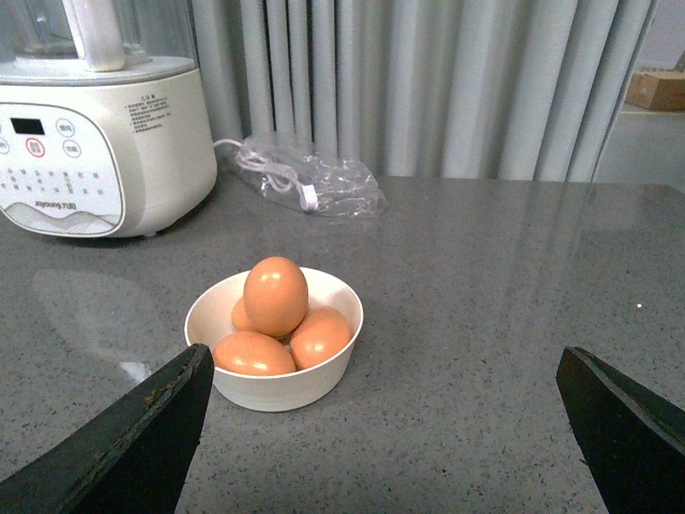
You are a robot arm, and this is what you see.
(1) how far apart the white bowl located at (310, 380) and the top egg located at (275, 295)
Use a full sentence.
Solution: The segment joining the white bowl located at (310, 380) and the top egg located at (275, 295) has a length of 2.3 inches.
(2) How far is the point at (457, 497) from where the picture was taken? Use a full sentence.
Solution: The z-distance from the camera to the point at (457, 497) is 9.0 inches.
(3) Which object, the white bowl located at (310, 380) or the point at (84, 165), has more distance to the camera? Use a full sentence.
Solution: Looking at the white bowl located at (310, 380) and the point at (84, 165), the one further back is the point at (84, 165).
